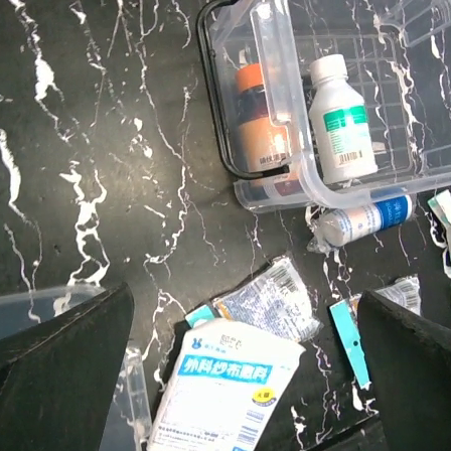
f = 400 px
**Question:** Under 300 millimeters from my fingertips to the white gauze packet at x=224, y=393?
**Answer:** yes

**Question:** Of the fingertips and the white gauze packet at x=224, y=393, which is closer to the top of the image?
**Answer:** the fingertips

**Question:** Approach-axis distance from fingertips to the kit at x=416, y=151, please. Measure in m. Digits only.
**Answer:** 0.244

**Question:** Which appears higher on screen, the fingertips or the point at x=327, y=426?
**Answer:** the fingertips

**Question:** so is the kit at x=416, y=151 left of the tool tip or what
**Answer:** no

